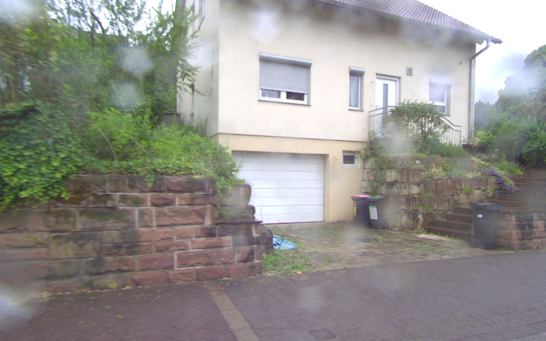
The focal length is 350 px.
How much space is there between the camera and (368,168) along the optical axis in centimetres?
1149

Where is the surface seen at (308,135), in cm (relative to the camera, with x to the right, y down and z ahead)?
(112, -106, 1097)

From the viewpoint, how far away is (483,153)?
13314mm

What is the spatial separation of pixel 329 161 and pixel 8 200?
886cm

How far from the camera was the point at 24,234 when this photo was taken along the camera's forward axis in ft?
13.1

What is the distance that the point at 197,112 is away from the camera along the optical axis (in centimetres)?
1224

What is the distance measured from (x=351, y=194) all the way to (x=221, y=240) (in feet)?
24.8

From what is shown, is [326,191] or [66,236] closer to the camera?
[66,236]

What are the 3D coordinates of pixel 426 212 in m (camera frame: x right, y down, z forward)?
(4.19, 1.10, 9.50)

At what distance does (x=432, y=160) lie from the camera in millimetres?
10708

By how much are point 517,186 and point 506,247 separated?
13.1ft

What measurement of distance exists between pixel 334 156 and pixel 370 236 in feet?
10.7

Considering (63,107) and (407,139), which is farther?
(407,139)

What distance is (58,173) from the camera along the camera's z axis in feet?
14.0

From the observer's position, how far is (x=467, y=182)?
9.87 metres

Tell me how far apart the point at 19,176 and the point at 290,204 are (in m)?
8.01

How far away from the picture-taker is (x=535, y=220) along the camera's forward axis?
7.70 m

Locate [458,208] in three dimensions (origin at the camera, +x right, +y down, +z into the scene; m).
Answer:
(5.10, 1.01, 9.60)

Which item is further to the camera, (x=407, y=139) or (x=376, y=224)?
(x=407, y=139)

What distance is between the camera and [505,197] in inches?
399

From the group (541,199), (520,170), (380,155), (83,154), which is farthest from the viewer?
(520,170)

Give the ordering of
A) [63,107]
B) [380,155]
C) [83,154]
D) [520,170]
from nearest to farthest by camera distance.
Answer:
[63,107], [83,154], [380,155], [520,170]

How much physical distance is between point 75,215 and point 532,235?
8.74 meters
